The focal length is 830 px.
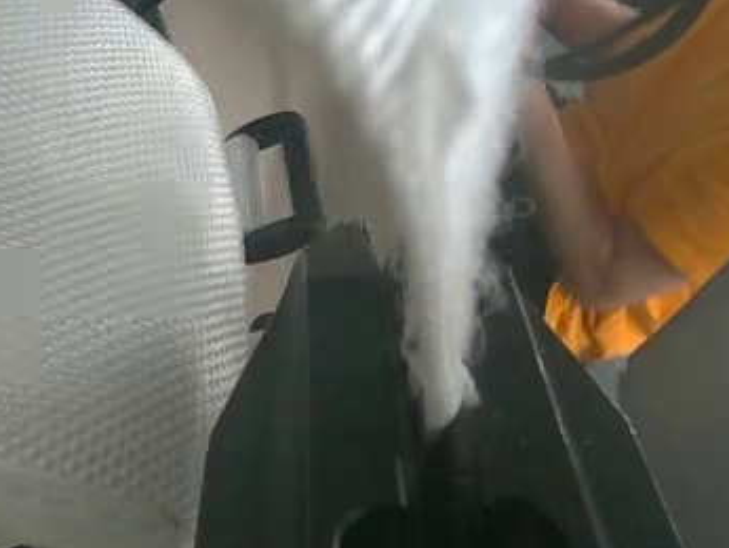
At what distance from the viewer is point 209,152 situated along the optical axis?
12.3cm

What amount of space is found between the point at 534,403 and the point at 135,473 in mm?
43

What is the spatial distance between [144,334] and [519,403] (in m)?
0.047

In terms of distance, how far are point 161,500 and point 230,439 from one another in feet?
0.088

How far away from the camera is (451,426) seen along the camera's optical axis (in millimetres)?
64

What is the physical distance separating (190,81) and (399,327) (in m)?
0.077

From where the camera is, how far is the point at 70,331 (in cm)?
8.7

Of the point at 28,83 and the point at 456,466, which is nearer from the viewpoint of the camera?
the point at 456,466

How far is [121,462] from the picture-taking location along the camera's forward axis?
0.278 feet

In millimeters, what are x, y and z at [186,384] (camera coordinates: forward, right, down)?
(94, -20, 12)

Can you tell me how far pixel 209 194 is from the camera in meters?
0.117

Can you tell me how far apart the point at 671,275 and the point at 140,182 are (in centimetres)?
87.7

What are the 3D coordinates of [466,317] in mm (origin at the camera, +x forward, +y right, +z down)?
(69, 8, 3)

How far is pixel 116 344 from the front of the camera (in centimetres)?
9.0

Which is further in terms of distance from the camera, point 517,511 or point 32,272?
point 32,272

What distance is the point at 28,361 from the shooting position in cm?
8.3

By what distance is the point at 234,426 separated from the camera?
0.065 m

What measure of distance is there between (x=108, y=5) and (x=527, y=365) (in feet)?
0.302

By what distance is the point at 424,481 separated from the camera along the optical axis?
0.065 meters

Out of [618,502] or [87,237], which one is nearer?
[618,502]

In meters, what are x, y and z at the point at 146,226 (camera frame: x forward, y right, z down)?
(0.103, -0.028, -0.006)
